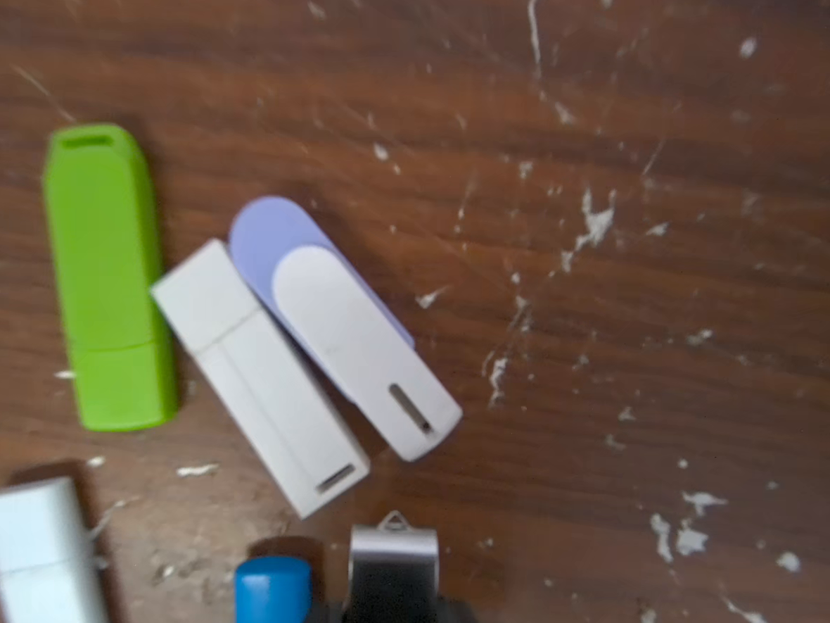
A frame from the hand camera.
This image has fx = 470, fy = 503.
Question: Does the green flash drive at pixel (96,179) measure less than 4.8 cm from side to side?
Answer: yes

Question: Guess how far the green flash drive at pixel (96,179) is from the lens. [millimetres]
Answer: about 99 mm

